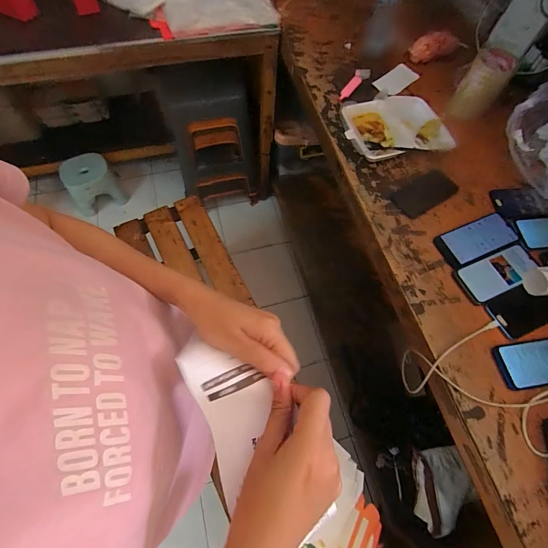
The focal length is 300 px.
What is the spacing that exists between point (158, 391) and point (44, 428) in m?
0.091

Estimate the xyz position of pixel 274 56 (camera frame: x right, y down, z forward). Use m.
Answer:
(0.001, -0.663, 0.911)

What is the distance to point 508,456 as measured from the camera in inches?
18.38

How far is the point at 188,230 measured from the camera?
1.037 metres

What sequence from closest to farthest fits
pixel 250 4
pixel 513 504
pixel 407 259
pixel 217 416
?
1. pixel 217 416
2. pixel 513 504
3. pixel 407 259
4. pixel 250 4

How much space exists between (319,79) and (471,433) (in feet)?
2.943

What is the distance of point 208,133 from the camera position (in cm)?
114.8

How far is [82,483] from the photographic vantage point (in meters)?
0.165

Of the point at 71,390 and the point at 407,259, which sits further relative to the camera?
the point at 407,259

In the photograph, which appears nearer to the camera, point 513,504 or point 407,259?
point 513,504

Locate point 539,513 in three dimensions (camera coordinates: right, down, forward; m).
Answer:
(0.393, 0.354, 0.442)

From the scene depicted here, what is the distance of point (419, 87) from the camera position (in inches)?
33.83

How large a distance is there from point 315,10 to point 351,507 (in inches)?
57.66

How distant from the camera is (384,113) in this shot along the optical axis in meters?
0.721

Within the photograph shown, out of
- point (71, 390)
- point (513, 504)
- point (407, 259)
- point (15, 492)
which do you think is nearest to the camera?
point (15, 492)

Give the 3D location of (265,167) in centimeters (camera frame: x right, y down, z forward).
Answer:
(-4.1, -49.4, 138.4)

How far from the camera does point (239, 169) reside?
1409 millimetres

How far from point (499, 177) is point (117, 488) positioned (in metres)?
0.873

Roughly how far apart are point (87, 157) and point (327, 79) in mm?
1188

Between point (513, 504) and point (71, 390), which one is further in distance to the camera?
point (513, 504)

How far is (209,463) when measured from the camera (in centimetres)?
39.7

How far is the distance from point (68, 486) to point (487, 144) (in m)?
0.935

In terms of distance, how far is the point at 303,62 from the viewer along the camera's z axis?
2.831ft
